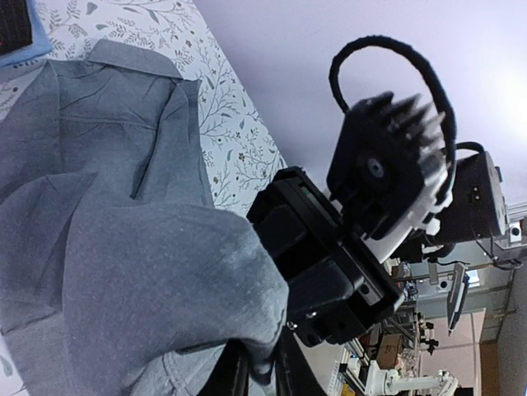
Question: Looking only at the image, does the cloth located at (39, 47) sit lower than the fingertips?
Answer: No.

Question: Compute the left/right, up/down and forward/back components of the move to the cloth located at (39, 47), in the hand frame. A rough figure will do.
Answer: Left: 25 centimetres, up: 14 centimetres, forward: 20 centimetres.

